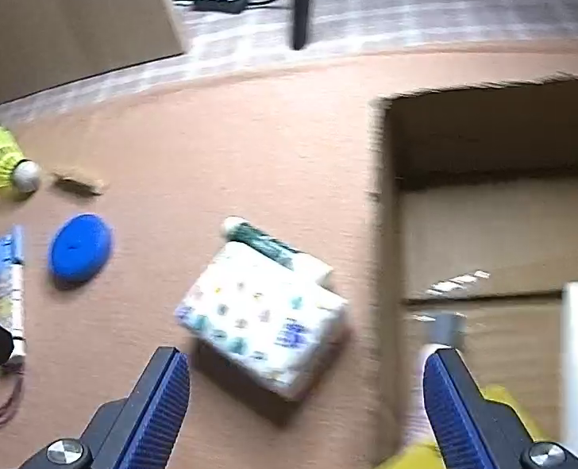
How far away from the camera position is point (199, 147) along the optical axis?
13.91 inches

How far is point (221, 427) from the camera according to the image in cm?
23.9

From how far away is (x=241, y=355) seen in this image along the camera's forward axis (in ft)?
0.749

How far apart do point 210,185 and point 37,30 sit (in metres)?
0.290

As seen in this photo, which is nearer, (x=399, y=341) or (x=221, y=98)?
(x=399, y=341)

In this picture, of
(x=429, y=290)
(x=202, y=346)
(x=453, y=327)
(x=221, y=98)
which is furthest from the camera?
(x=221, y=98)

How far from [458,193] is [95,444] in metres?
0.237

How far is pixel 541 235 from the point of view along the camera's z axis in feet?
0.783

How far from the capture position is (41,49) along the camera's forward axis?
44.4 cm

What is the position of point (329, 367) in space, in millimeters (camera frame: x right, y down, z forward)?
(20, 67, 242)

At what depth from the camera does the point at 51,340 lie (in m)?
0.298

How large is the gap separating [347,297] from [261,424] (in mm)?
81

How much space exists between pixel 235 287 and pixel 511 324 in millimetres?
140

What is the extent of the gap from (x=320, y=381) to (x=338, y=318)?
36 millimetres

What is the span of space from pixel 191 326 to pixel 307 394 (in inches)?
2.67

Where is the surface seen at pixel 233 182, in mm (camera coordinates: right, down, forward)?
(-38, -35, 326)

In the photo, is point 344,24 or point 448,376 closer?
point 448,376

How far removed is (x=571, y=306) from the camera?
0.194 meters

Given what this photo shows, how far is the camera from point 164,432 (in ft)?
0.320

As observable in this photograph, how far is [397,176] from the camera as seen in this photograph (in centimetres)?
27.2

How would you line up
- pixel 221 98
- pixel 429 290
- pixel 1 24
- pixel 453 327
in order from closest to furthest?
pixel 453 327
pixel 429 290
pixel 221 98
pixel 1 24

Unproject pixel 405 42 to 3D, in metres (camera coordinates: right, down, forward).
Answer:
(0.093, -0.154, 0.364)

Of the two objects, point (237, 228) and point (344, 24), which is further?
point (344, 24)
